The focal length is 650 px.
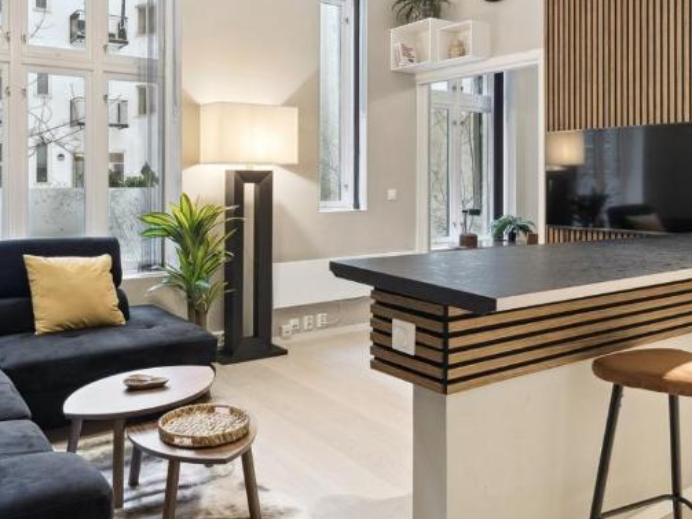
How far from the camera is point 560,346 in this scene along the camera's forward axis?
216 centimetres

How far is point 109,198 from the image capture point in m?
4.31

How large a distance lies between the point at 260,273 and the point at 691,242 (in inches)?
105

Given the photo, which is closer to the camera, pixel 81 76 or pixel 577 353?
pixel 577 353

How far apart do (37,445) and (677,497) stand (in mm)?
2100

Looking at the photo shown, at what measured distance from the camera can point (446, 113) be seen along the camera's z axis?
627 centimetres

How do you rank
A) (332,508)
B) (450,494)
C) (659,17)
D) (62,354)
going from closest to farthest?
(450,494)
(332,508)
(62,354)
(659,17)

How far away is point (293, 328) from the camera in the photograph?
16.7 feet

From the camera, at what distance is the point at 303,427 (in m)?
3.37

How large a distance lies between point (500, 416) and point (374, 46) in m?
4.03

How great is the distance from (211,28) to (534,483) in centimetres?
362

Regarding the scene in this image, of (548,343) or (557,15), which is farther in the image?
(557,15)

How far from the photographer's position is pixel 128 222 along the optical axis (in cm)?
444

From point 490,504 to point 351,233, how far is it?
138 inches

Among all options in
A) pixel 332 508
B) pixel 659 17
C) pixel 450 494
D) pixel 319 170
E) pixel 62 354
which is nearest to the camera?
pixel 450 494

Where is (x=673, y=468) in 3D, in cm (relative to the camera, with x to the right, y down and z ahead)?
(107, 67, 234)

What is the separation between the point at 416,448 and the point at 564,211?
294cm

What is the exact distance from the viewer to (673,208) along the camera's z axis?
12.9 ft

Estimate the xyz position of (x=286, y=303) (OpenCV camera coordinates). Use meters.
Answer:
(-0.45, 0.31, 4.94)

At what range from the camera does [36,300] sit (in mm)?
3490

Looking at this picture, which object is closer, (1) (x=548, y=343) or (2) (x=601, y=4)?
(1) (x=548, y=343)

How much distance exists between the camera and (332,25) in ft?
17.4

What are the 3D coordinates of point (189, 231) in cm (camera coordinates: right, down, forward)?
(-103, -19, 420)
